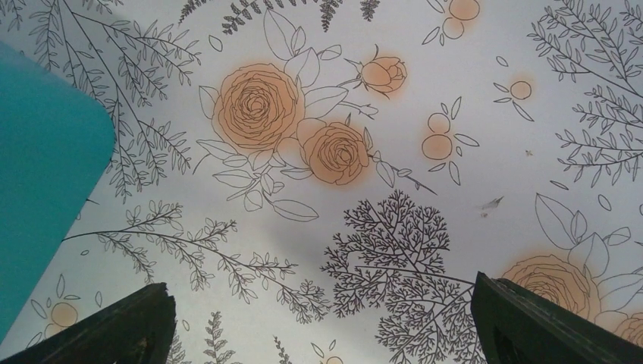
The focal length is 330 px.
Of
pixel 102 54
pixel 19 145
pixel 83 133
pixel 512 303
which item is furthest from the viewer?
pixel 102 54

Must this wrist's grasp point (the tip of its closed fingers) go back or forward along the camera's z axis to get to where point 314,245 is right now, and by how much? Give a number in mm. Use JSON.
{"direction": "forward", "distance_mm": 45}

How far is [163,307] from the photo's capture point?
0.091m

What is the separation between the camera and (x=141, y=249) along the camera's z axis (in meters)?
0.146

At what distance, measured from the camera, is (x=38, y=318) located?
0.488ft

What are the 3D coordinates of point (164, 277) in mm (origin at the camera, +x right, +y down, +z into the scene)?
(-71, 41, 145)

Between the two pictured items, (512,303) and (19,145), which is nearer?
(512,303)

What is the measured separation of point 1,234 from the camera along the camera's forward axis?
0.119 meters

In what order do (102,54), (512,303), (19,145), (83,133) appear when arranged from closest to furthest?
(512,303), (19,145), (83,133), (102,54)

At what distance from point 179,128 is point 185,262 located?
0.197ft

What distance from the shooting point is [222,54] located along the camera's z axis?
147 mm

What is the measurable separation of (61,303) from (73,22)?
0.132 metres

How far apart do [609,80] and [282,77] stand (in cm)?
13.7

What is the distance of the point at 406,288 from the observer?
137 mm

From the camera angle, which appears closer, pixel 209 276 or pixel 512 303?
pixel 512 303

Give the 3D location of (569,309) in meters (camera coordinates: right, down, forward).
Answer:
(0.101, 0.051, 0.132)

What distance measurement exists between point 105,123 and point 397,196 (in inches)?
5.20

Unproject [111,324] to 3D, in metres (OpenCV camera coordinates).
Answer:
(-0.046, 0.030, 0.070)

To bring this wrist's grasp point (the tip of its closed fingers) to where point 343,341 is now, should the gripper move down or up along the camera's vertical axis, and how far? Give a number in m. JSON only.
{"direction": "down", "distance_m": 0.033}

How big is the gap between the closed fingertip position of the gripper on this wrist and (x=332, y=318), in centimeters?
5.0

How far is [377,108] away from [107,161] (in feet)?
0.409

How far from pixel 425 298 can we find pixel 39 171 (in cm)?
15.7

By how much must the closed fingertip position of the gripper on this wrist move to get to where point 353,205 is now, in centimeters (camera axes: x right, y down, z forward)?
(1.1, -2.5, 4.5)

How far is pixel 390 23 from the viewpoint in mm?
142

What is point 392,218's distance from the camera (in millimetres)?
139

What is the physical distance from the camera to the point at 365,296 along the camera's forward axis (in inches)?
5.44
